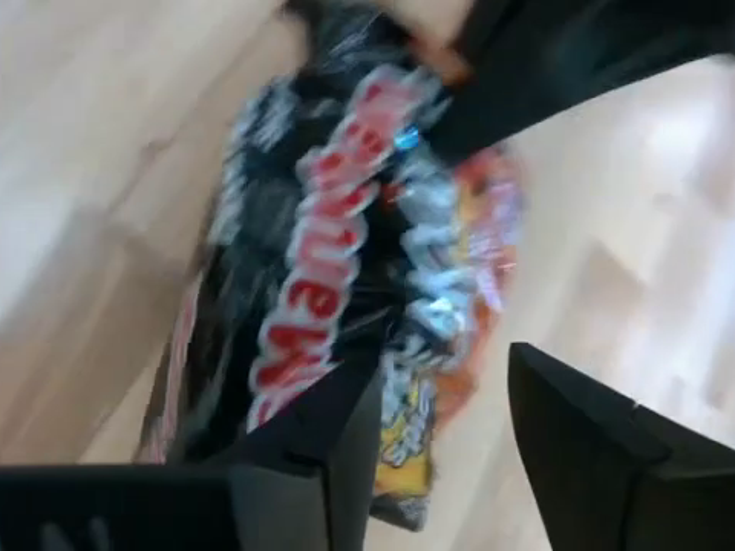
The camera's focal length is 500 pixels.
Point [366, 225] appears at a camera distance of 12 centimetres.
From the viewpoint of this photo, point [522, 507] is 21 centimetres away.
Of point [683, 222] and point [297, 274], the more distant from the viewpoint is point [683, 222].
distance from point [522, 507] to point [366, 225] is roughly 16 centimetres
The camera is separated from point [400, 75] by 13 centimetres.
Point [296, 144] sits 12 centimetres from the camera.
